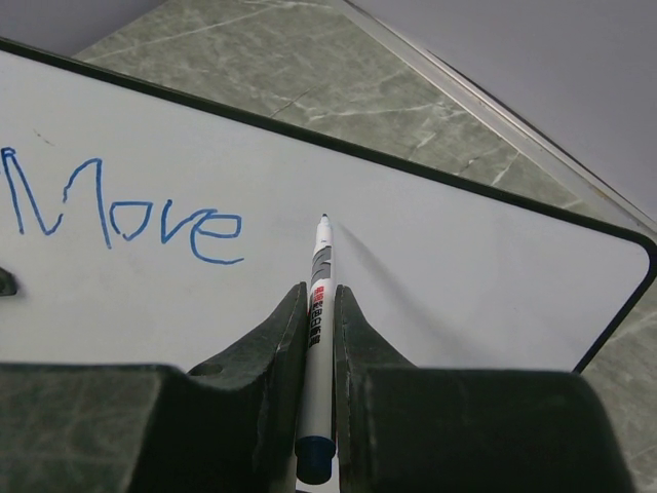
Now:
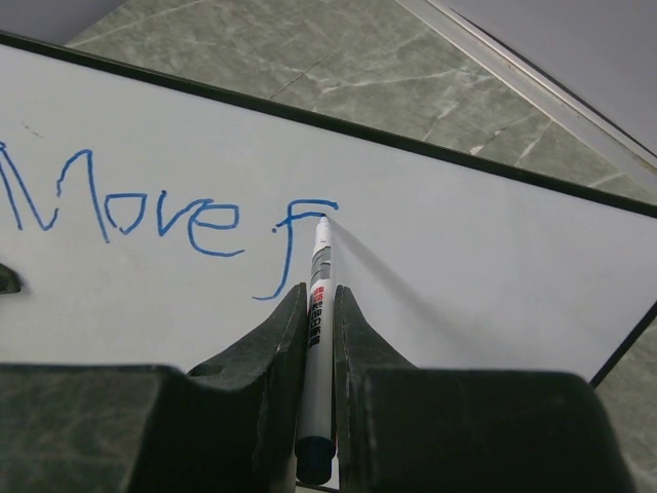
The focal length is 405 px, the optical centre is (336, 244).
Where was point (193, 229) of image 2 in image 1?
[195, 237]
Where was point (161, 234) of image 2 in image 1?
[164, 241]
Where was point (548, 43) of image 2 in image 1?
[516, 84]
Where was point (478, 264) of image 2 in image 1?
[459, 274]
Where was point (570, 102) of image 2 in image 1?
[536, 137]
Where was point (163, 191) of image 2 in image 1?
[169, 200]
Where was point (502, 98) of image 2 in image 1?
[474, 130]
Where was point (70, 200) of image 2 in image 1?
[75, 206]
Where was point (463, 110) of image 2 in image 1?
[440, 140]
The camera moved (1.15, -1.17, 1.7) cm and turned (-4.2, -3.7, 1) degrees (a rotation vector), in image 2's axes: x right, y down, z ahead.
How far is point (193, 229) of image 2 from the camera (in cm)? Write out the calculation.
Match in image 1: (195, 237)
Lens distortion: small
Without the rotation = (195, 237) rotated by (4.2, 3.7, -1) degrees = (223, 210)
Shift in x = 223 - 193 = 30 px
Pixels from centre = 223 - 336 = -113 px
Depth = (focal length * move right - pixels from centre * move ahead) / shift = (405 * 1.15 - (-113) * 1.7) / 30 = (465.75 - (-192.1)) / 30 = 657.85 / 30 = 21.9 cm
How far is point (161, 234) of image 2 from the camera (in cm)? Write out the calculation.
Match in image 1: (164, 241)
Lens distortion: small
Without the rotation = (164, 241) rotated by (4.2, 3.7, -1) degrees = (193, 214)
Shift in x = 193 - 161 = 32 px
Pixels from centre = 193 - 336 = -143 px
Depth = (focal length * move right - pixels from centre * move ahead) / shift = (405 * 1.15 - (-143) * 1.7) / 32 = (465.75 - (-243.1)) / 32 = 708.85 / 32 = 22.2 cm
